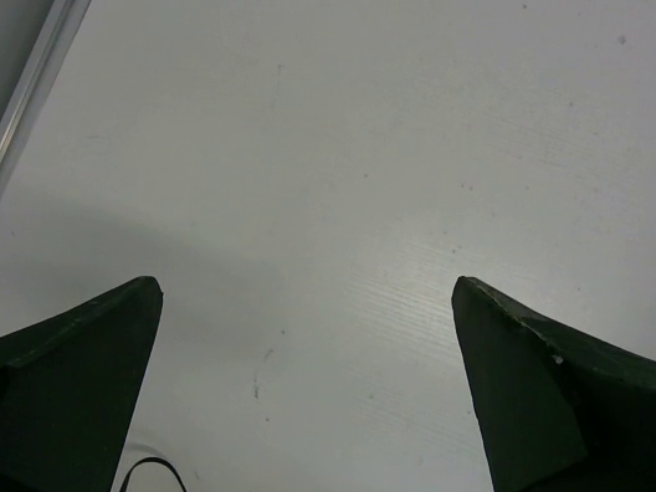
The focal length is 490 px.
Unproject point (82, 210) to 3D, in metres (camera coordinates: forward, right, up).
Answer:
(0.405, -0.208, 0.030)

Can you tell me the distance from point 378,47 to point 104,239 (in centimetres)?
29.1

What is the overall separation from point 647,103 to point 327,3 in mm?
311

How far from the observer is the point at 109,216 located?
407 millimetres

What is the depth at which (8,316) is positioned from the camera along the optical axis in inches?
15.61

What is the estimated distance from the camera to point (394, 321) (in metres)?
0.416

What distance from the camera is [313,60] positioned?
1.400ft

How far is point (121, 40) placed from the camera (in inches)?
16.40

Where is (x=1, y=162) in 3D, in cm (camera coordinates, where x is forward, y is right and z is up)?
(41.7, -28.7, 7.4)

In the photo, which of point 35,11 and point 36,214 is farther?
point 35,11

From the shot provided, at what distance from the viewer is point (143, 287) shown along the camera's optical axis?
0.453 ft

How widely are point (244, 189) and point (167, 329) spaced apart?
13.4cm

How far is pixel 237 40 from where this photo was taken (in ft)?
1.389

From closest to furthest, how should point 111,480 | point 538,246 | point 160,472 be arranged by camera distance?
point 111,480 → point 160,472 → point 538,246

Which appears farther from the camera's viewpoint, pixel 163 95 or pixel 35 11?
pixel 35 11

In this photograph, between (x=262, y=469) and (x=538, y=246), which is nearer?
(x=262, y=469)

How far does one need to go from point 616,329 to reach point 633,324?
16mm

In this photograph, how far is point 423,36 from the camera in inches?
17.13

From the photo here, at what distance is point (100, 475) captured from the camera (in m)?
0.112

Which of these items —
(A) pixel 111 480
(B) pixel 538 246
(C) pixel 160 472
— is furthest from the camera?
(B) pixel 538 246

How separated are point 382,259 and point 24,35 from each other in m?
0.403

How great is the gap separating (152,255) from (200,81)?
157 mm

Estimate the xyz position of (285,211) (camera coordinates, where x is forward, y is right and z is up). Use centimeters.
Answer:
(41.6, -3.7, 3.0)
